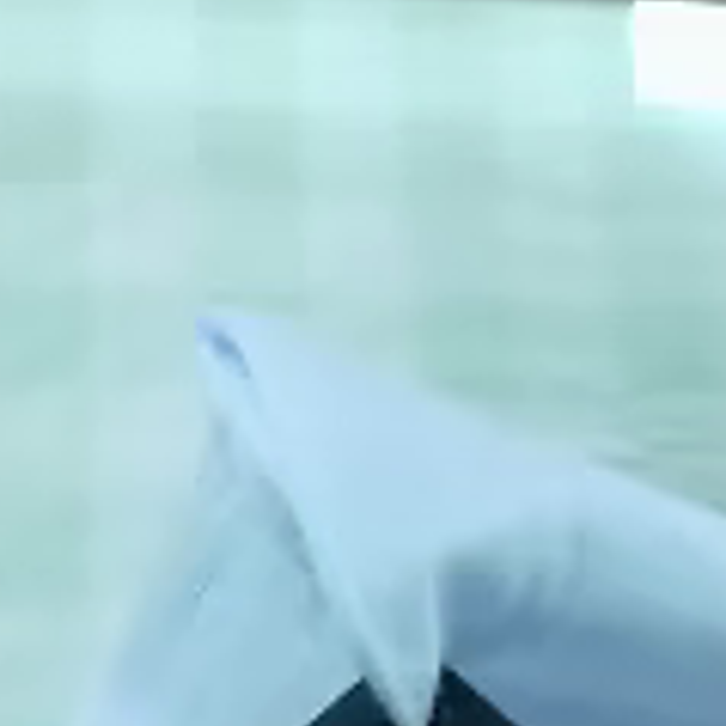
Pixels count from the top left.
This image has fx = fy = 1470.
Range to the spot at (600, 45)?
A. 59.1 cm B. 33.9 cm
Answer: A
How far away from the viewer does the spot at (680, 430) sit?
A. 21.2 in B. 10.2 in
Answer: A
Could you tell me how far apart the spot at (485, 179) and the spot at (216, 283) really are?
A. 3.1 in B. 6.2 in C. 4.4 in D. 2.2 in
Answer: C
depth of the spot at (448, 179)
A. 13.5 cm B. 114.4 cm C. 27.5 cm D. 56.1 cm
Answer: D
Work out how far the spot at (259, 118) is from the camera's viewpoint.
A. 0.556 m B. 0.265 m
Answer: A
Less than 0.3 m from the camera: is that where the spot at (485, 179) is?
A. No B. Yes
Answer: A
